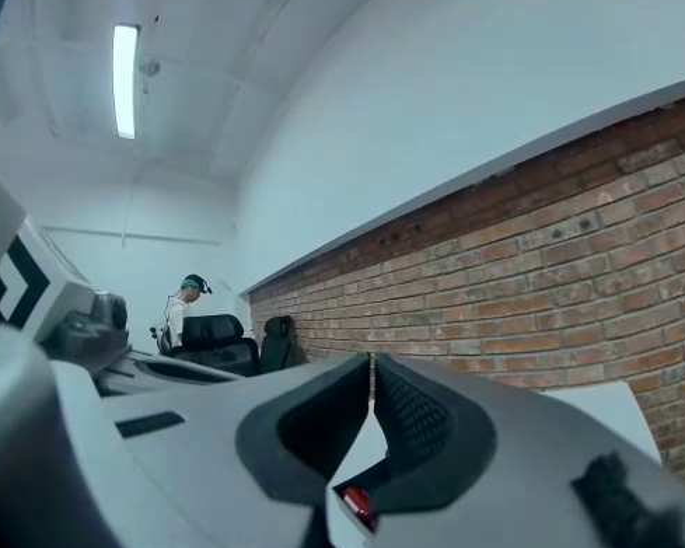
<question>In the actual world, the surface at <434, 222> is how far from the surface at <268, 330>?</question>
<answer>About 1.52 m.</answer>
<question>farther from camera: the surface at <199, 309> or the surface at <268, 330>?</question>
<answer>The surface at <199, 309>.</answer>
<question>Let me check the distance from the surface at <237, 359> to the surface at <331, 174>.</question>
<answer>About 1.16 m.</answer>
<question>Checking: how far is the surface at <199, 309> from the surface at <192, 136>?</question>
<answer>About 2.15 m.</answer>
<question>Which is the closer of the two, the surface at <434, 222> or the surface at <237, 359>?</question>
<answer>The surface at <434, 222>.</answer>
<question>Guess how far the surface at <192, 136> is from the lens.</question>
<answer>About 2.09 m.</answer>
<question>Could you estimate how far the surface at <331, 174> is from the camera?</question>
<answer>About 1.01 m.</answer>
